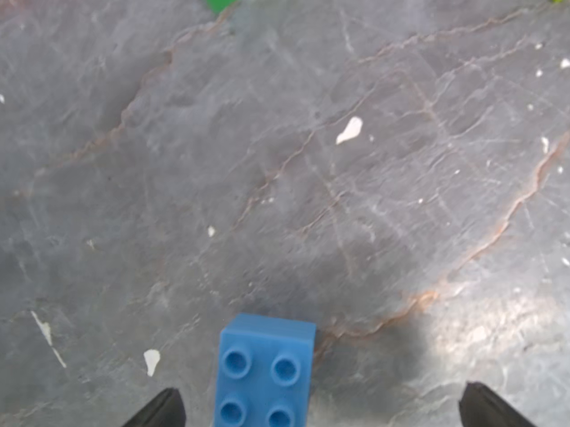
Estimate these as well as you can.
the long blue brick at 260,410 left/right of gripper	Left
